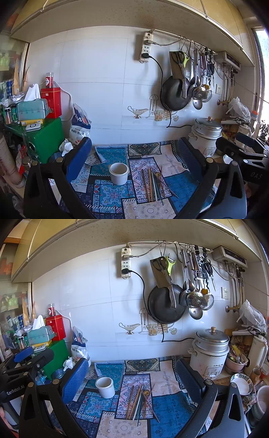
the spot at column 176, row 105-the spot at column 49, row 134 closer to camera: The spot at column 49, row 134
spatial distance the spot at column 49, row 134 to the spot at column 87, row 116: 28.2 centimetres
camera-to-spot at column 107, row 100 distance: 61.3 centimetres
